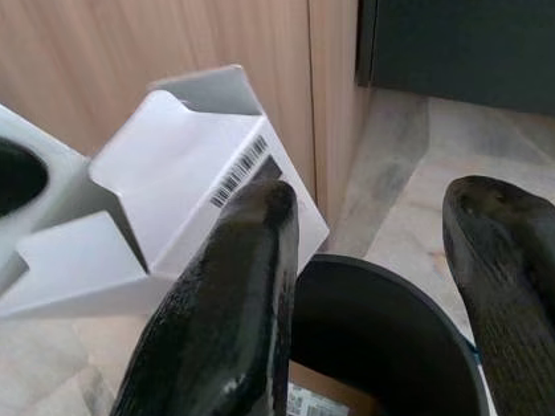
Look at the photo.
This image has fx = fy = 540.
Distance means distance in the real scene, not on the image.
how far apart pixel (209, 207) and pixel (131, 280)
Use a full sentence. The estimated distance from pixel (131, 280) to pixel (209, 207) is 3.2 cm.
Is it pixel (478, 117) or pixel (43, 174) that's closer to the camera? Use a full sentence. Of pixel (478, 117) and pixel (43, 174), the camera is closer to pixel (43, 174).
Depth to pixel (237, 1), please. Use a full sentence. The distance between the lens and pixel (237, 1) is 53.1 cm.
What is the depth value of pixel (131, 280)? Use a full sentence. From the viewpoint of this photo, pixel (131, 280) is 16.1 cm away.
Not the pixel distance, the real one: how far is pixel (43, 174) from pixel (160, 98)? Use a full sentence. The distance separating pixel (43, 174) and pixel (160, 98) is roughly 4.3 cm.
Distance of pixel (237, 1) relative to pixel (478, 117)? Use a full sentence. Measured point to point, pixel (478, 117) and pixel (237, 1) are 56.0 cm apart.
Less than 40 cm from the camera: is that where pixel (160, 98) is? yes
